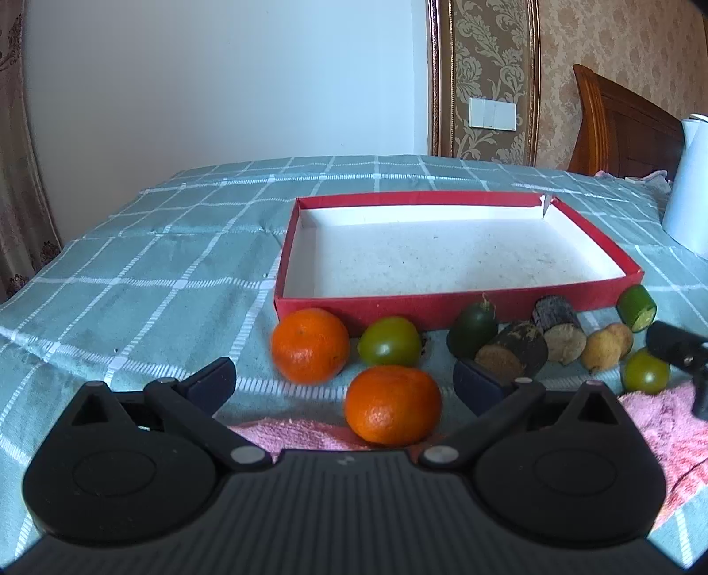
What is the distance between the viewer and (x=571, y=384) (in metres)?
0.162

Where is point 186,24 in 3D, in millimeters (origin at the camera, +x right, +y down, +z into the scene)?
(-434, -700, 623)

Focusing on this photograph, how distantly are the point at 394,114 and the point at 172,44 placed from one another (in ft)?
2.234

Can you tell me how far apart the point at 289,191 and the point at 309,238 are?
7.18 inches

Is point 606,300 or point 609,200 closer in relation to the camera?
point 606,300

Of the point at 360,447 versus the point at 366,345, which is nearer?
the point at 360,447

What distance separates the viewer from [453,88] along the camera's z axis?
76.1cm

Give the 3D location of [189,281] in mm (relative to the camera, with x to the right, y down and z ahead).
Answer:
(-143, 1, 282)

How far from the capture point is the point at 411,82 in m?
0.821

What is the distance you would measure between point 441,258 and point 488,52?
83.0 cm

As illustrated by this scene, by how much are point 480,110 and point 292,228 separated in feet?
2.642

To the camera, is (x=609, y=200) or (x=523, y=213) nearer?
(x=523, y=213)

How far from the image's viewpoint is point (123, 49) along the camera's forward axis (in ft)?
1.981

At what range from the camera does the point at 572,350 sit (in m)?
0.171

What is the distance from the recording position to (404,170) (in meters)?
0.569

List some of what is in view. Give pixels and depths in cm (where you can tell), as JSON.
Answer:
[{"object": "pink towel", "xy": [664, 425]}, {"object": "empty red box", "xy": [443, 305], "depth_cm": 19.9}, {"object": "green tomato", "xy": [390, 346], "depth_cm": 17.4}, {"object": "orange", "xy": [393, 405], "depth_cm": 13.3}]

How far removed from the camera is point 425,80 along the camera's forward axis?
0.758 metres

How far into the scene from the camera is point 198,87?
73.3cm
